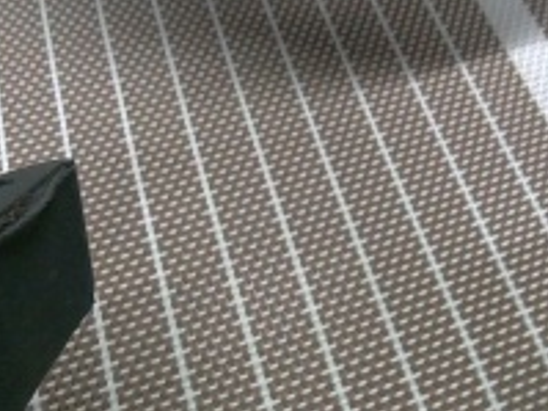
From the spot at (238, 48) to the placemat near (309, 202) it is 4 centimetres.
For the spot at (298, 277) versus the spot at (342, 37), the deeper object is the spot at (342, 37).
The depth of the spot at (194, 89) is 14 centimetres.
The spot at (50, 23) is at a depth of 15 centimetres.
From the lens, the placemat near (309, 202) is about 12 centimetres away.
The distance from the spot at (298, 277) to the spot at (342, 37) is 6 centimetres.
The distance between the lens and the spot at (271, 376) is 11 centimetres.
